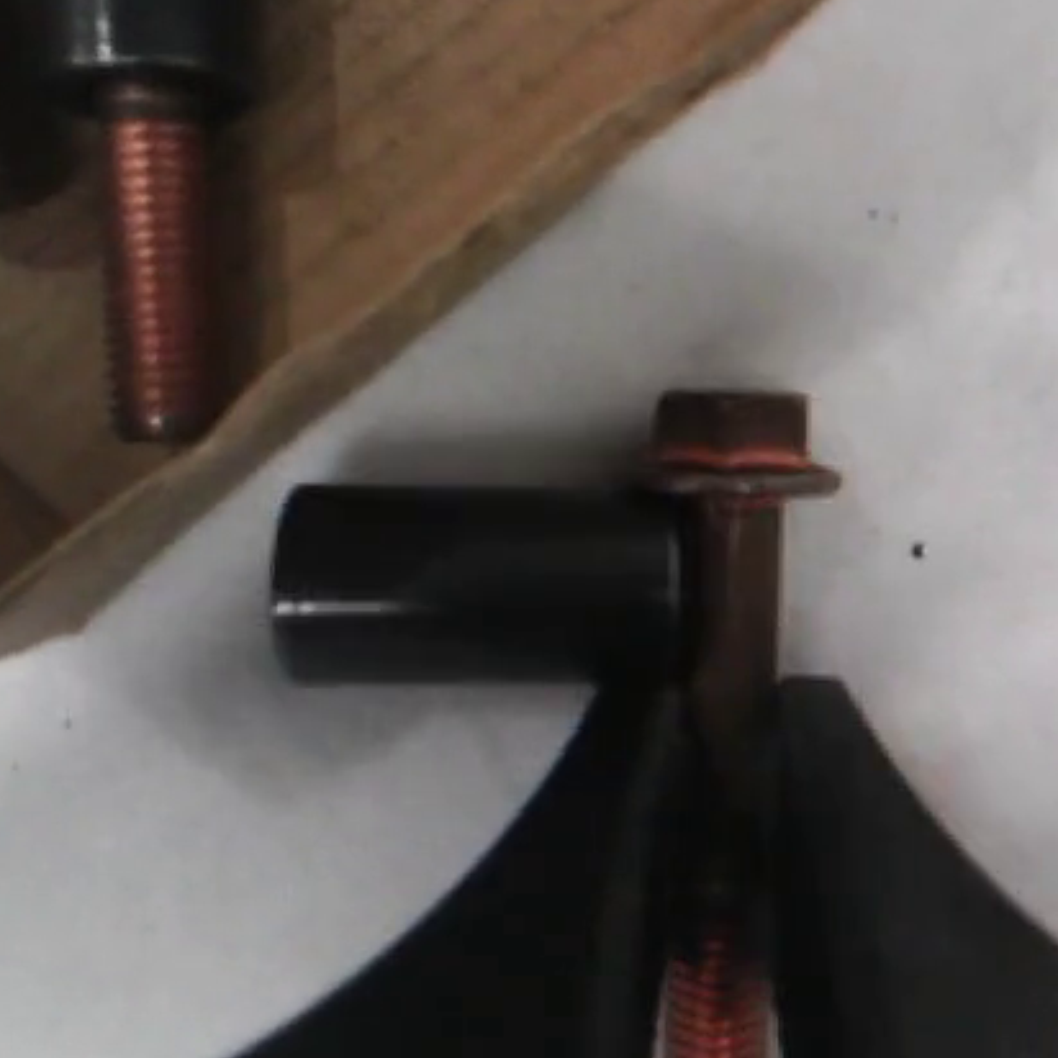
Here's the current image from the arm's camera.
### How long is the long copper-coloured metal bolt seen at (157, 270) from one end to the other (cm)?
3.0 cm

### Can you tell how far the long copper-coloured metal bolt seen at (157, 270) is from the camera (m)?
0.108 m

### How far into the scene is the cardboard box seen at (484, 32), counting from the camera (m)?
0.122 m

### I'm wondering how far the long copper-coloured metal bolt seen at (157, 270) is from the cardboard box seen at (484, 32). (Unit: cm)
3.8 cm

